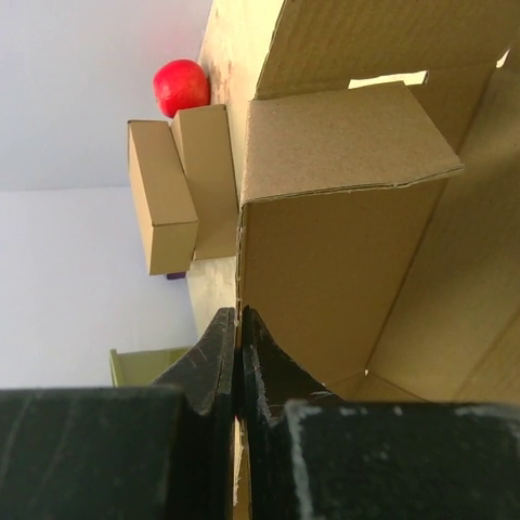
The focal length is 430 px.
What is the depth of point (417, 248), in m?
0.22
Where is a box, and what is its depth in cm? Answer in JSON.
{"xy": [166, 213], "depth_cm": 46.0}
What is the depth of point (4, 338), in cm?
76.9
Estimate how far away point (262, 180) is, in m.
0.11
